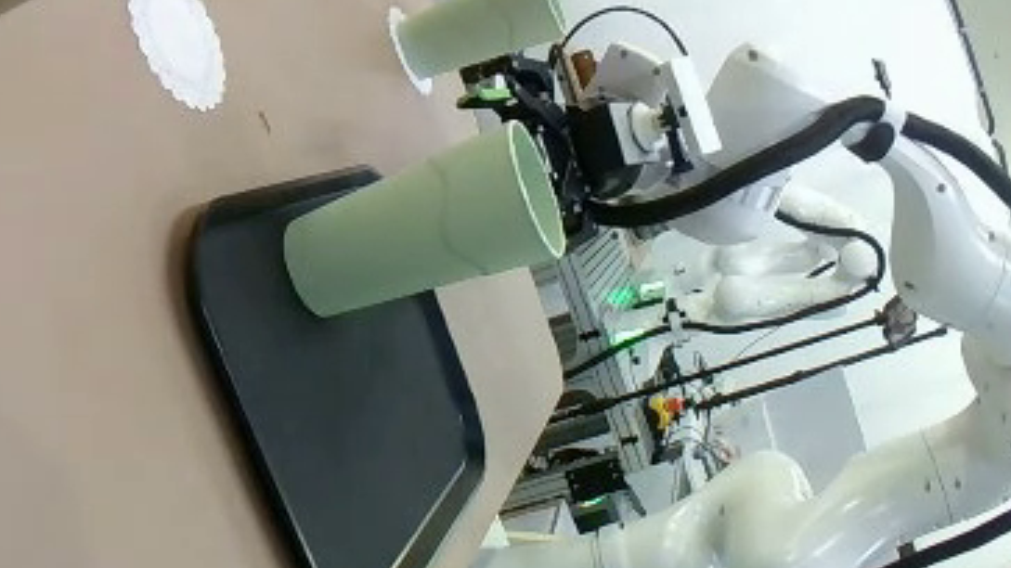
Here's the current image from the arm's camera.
Q: Planning a pinch grasp on the mint cup seen at column 474, row 210: how wide is it, in centimetres?
A: 6.9 cm
Q: How far does the mint cup seen at column 474, row 210 extend at its longest, in centimetres?
A: 16.6 cm
